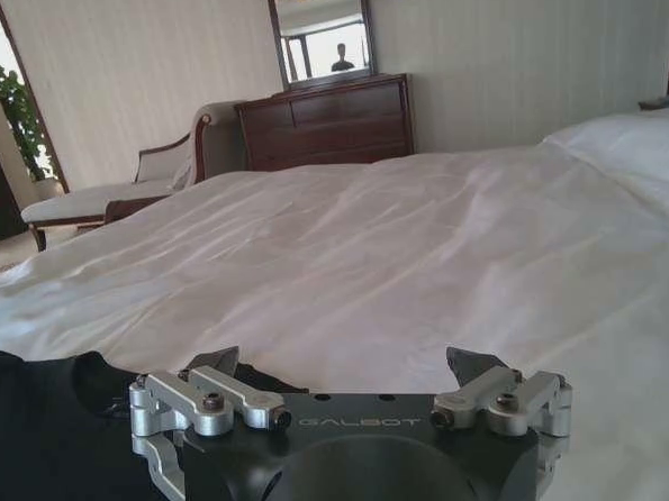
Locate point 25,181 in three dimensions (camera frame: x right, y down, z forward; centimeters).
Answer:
(-330.4, -73.9, 458.0)

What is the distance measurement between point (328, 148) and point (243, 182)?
1650 mm

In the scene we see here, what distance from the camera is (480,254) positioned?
22.21 inches

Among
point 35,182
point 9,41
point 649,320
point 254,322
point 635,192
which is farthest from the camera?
point 35,182

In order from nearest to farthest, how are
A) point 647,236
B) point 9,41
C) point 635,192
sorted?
point 647,236, point 635,192, point 9,41

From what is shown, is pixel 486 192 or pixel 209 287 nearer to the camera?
pixel 209 287

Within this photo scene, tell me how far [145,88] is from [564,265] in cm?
382.2

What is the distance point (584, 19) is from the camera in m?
2.782

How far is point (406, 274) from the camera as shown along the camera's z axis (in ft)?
1.790

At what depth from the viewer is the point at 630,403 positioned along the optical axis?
11.99 inches

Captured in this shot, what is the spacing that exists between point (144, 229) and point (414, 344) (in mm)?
791

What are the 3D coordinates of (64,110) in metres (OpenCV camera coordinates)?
(-2.387, -1.239, 3.807)

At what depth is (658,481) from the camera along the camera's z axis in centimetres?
24.5

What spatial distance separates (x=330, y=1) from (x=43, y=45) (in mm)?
2497

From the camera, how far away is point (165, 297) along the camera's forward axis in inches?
22.88

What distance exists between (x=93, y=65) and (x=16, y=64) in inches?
31.55

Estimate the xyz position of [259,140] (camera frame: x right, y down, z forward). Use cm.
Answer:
(-52.0, -75.5, 302.6)

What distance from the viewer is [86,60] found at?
3.596 m

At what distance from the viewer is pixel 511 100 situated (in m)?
3.041

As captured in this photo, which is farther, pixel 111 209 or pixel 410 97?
pixel 410 97

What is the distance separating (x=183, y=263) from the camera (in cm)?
72.2

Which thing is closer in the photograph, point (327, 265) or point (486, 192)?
point (327, 265)

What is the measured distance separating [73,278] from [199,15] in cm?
318.7
